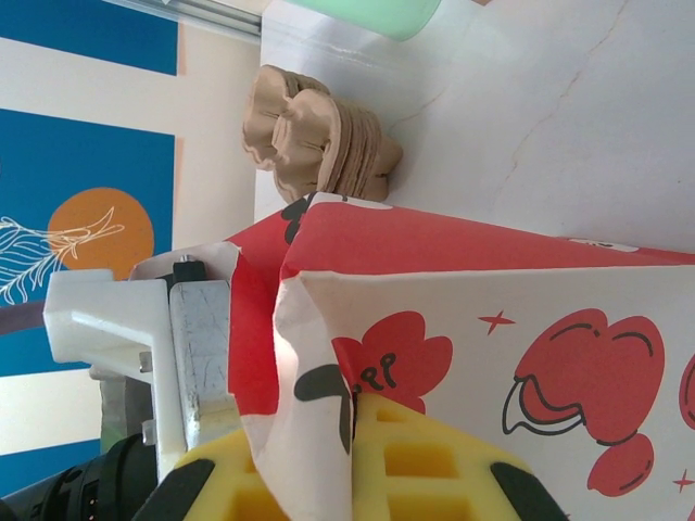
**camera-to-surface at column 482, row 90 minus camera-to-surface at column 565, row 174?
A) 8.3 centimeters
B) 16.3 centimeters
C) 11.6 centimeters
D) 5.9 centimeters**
D

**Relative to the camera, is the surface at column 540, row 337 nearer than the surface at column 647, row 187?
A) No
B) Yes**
B

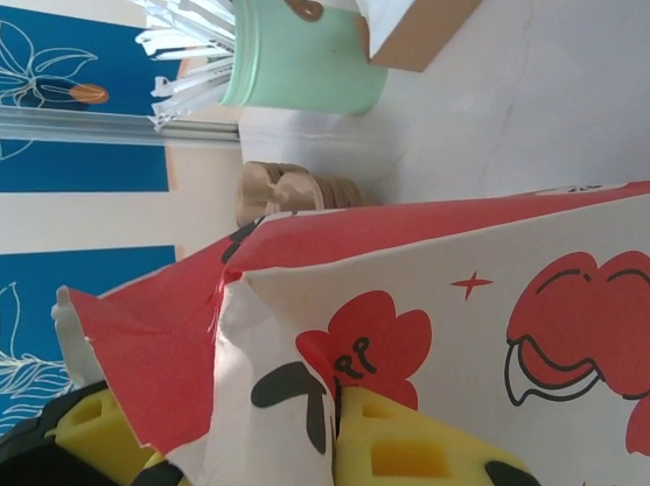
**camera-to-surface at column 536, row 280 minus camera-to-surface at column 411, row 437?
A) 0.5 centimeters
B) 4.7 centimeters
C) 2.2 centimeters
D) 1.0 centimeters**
B

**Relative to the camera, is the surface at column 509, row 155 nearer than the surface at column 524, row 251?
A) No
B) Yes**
A

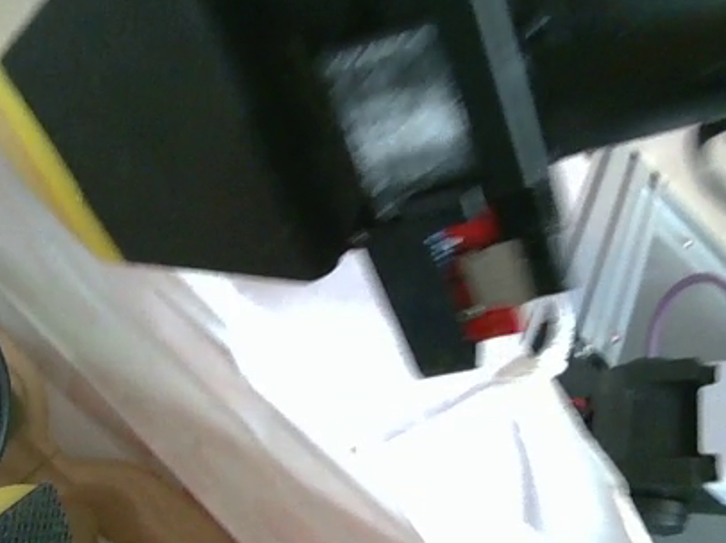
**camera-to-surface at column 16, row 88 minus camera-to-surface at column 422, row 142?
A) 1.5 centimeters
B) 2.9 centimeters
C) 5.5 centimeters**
B

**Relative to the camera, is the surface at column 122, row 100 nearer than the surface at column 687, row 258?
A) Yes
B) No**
A

